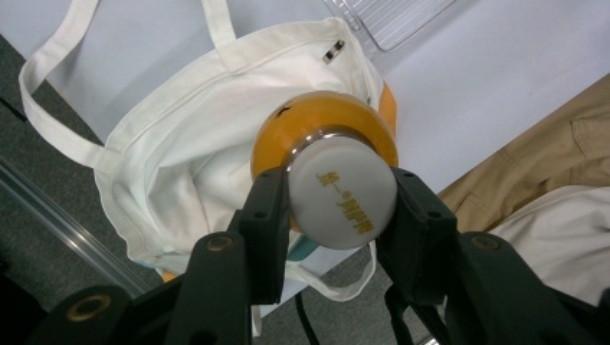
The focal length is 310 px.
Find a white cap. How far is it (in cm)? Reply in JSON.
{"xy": [341, 183], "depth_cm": 8.9}
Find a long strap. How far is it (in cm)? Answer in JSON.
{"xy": [84, 151], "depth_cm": 30.5}
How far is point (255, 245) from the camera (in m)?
0.075
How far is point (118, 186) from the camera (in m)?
0.356
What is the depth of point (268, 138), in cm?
12.6
